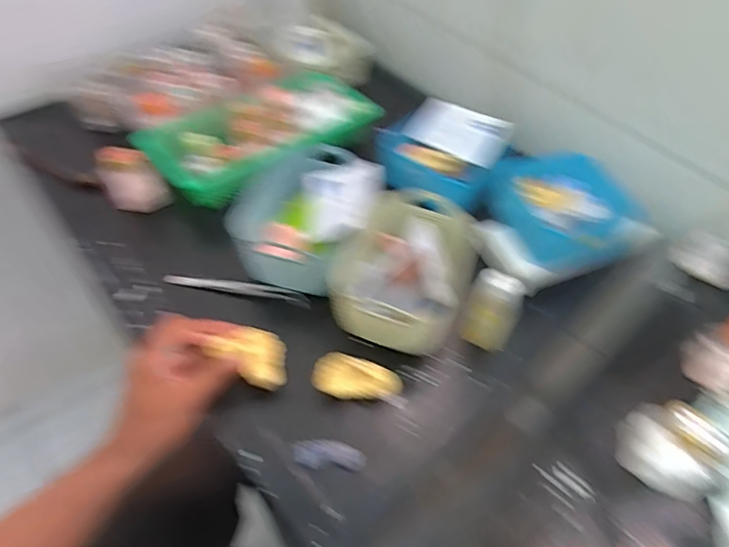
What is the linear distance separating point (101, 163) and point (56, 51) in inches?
14.09

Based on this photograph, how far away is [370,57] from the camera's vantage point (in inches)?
31.61

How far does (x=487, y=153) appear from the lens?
2.137ft

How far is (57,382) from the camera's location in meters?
1.092

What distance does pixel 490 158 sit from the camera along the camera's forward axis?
0.654 m

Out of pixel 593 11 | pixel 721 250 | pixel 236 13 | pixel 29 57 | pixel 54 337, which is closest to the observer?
pixel 721 250

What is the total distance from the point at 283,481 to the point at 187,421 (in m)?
0.098

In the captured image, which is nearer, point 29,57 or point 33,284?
point 29,57

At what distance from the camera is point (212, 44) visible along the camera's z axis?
0.750 m

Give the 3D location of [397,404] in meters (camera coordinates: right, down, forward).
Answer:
(0.034, 0.132, 0.477)

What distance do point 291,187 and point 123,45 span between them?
0.482m

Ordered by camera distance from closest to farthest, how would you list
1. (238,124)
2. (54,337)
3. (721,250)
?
1. (721,250)
2. (238,124)
3. (54,337)

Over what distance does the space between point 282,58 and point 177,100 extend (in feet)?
0.597

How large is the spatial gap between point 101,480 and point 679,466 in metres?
0.447

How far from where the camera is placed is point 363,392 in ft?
1.546

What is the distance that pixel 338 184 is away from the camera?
0.591 meters

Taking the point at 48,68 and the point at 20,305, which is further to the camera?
the point at 20,305

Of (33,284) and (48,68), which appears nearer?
(48,68)

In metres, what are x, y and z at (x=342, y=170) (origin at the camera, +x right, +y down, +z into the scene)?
(-0.025, -0.127, 0.592)

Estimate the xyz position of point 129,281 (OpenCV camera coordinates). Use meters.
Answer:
(-0.259, 0.009, 0.555)

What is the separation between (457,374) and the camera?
0.507m

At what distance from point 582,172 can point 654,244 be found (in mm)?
137

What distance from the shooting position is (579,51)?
124.4cm
